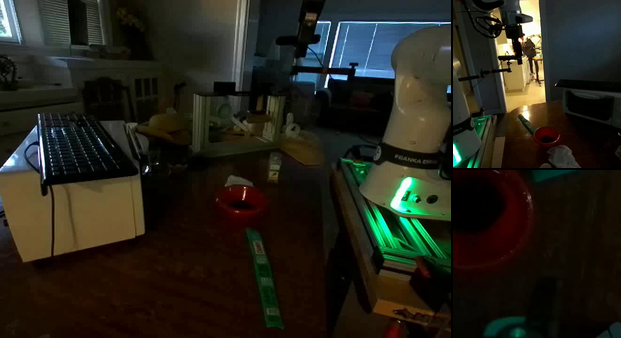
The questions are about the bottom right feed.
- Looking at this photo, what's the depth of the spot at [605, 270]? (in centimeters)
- 63.1 centimeters
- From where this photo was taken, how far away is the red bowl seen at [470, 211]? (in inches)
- 22.5 inches
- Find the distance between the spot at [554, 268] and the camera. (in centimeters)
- 62.1 centimeters
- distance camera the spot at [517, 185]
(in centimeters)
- 51.5 centimeters
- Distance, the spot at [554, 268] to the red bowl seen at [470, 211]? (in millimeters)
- 146 millimeters
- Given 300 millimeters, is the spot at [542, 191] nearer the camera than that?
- No
